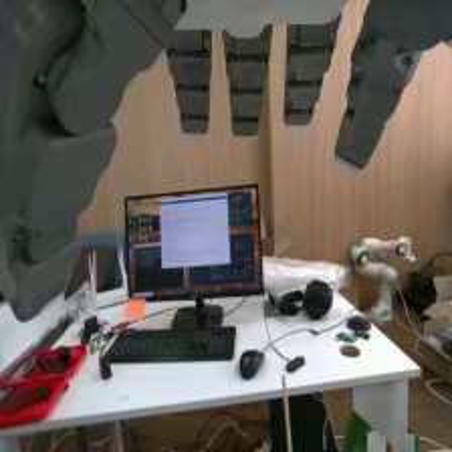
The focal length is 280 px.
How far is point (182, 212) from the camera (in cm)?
106.3
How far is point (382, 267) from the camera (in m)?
2.357
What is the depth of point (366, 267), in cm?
234.5
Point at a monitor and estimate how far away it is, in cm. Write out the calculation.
Pixel: (202, 243)
Endpoints: (128, 247), (259, 241)
Size in pixels = sqrt((259 - 128)^2 + (247 - 241)^2) = 131 px
True size: about 50.9 cm
Depth = focal length * true size / size in pixels = 280 * 50.9 / 131 = 108.8 cm
